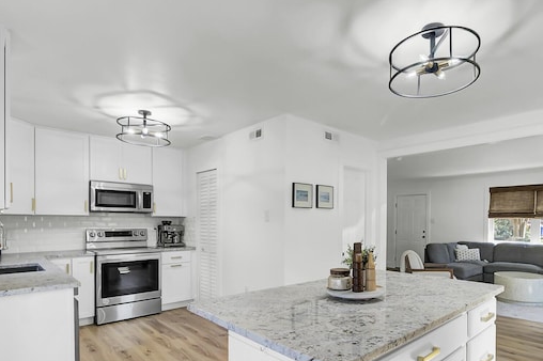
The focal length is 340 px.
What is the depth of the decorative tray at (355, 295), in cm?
163.1
